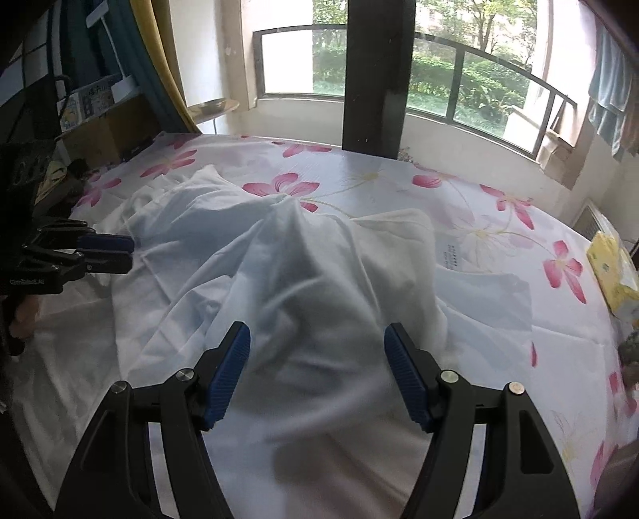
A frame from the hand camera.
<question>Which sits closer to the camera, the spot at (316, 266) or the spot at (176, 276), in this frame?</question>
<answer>spot at (316, 266)</answer>
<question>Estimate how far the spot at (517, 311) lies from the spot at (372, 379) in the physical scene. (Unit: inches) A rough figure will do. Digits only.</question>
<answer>6</answer>
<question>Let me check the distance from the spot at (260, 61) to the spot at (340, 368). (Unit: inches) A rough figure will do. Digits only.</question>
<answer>85</answer>
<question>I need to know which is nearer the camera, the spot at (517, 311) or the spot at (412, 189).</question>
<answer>spot at (517, 311)</answer>
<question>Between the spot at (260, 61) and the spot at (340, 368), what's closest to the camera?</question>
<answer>spot at (340, 368)</answer>
